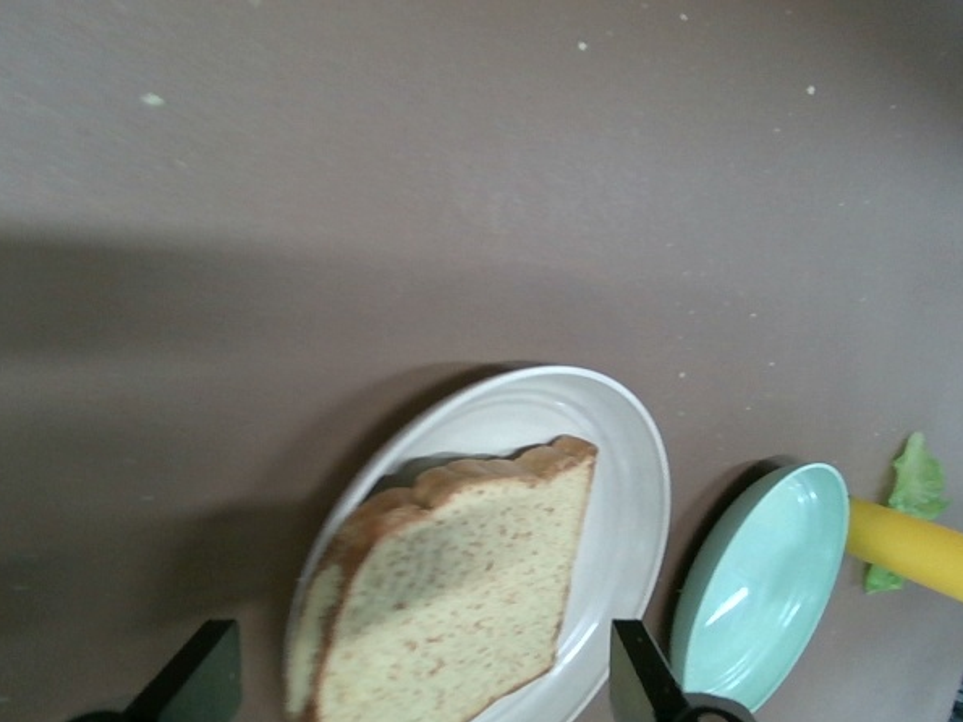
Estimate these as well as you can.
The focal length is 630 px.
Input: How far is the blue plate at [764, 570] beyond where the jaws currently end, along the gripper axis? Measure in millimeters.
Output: 288 mm
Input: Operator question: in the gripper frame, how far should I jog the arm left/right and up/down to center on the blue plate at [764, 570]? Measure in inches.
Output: Right 9.0 in, down 3.7 in
